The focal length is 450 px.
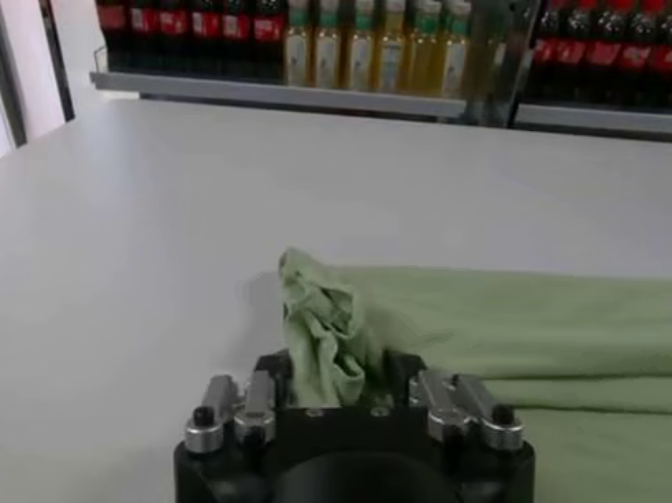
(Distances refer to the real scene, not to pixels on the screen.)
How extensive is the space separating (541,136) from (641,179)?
14.8cm

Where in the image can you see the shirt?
(318,328)

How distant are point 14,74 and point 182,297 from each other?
1955mm

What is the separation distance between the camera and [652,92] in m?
1.105

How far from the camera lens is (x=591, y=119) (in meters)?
1.106

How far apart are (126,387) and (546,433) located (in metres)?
0.214

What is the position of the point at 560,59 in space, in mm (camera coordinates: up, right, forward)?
(438, 510, 1060)

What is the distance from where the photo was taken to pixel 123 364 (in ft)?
0.749

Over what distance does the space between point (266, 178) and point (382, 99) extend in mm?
717

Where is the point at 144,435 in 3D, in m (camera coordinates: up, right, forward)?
(-0.083, -0.086, 0.196)

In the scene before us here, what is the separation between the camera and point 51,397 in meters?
0.207

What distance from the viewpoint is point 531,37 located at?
3.044 ft

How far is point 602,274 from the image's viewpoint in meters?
0.350

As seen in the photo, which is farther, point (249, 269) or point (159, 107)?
point (159, 107)

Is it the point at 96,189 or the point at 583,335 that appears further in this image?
the point at 96,189

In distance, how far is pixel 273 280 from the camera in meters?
0.303

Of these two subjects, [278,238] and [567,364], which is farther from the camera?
[278,238]

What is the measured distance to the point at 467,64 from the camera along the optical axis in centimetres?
106.5
